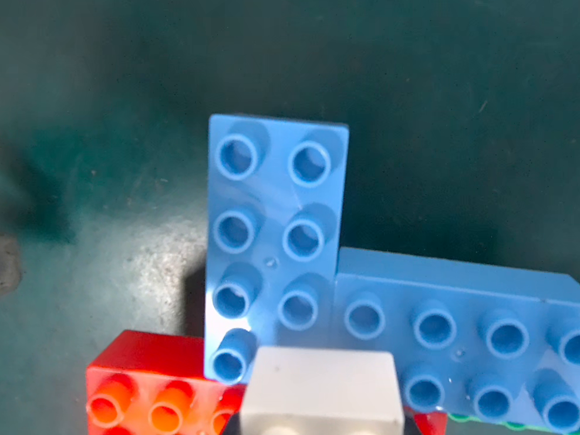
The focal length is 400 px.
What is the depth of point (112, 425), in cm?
11.1
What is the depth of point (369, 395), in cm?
7.8
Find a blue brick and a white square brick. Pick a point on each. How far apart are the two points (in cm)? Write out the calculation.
Blue brick: at (278, 164), depth ≈ 9.0 cm
White square brick: at (321, 408), depth ≈ 7.5 cm
Gap in the image plane ≈ 4.6 cm
Depth gap = 9.0 − 7.5 = 1.5 cm
Total distance = √(gap in the image plane² + depth gap²) = √(4.6² + 1.5²) = 4.8 cm
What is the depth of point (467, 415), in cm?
9.8
